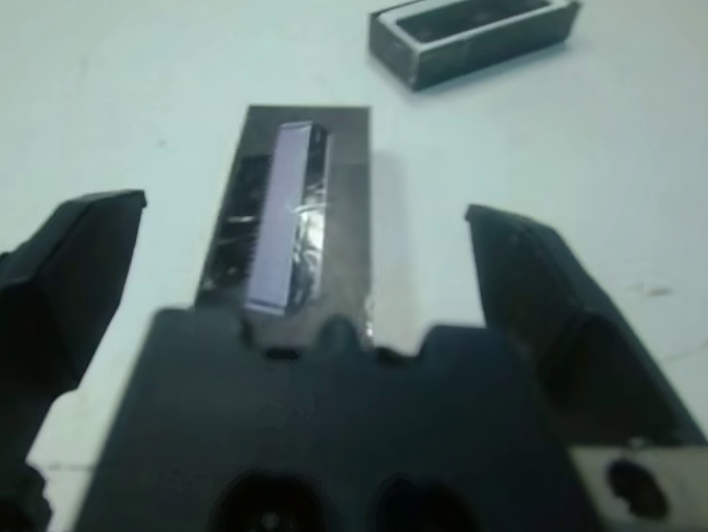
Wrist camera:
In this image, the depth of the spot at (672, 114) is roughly 21.5 cm.
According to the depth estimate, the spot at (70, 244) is 7.5 cm from the camera.
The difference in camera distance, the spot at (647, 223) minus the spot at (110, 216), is 8.8 cm.
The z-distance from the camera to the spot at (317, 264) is 12.7 cm.
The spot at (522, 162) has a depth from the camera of 19.4 cm.
